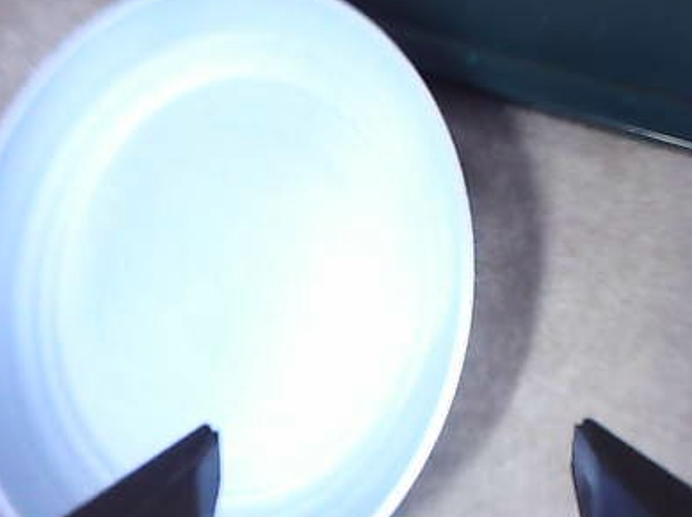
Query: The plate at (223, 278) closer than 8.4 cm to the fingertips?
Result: Nope
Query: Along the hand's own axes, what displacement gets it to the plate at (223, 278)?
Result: Left: 5.9 cm; down: 3.4 cm; forward: 14.8 cm
